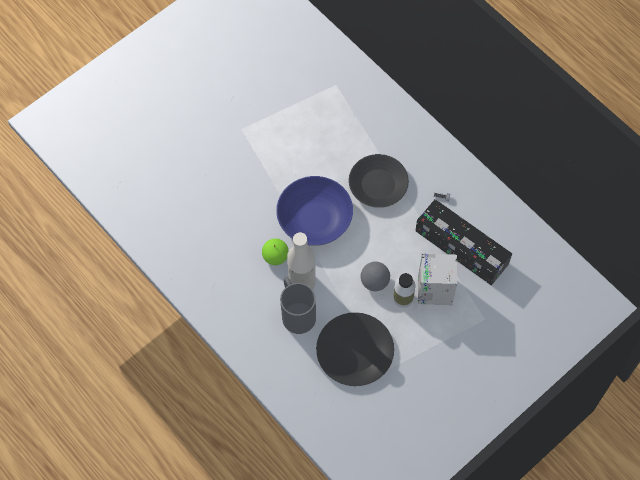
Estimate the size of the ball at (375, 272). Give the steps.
Actual size ~ 6.2 cm
Edges: (375, 262), (375, 290)
Apparent size = 290 - 262 = 28 px
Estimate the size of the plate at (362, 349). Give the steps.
Actual size ~ 16.9 cm
Edges: (316, 349), (393, 349)
Apparent size = 393 - 316 = 77 px
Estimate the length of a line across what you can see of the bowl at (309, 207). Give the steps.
Actual size ~ 17.1 cm
Edges: (280, 196), (349, 223)
Apparent size = sqrt((349 - 280)**2 + (223 - 196)**2) = 74 px
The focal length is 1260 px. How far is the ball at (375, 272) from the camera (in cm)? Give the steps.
Distance from the camera = focal length * actual size / apparent size = 1260 * 6.2 / 28 = 279.0 cm
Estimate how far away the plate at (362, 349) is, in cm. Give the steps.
Distance from the camera = focal length * actual size / apparent size = 1260 * 16.9 / 77 = 276.5 cm
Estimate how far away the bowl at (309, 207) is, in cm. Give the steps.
Distance from the camera = focal length * actual size / apparent size = 1260 * 17.1 / 74 = 291.2 cm
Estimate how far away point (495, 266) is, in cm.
279.6
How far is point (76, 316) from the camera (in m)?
3.592
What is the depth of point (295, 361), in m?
2.775
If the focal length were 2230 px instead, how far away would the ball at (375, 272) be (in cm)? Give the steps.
Distance from the camera = focal length * actual size / apparent size = 2230 * 6.2 / 28 = 493.8 cm
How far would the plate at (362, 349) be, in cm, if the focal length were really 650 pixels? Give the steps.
Distance from the camera = focal length * actual size / apparent size = 650 * 16.9 / 77 = 142.7 cm
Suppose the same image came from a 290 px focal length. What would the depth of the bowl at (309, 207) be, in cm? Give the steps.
Distance from the camera = focal length * actual size / apparent size = 290 * 17.1 / 74 = 67.0 cm
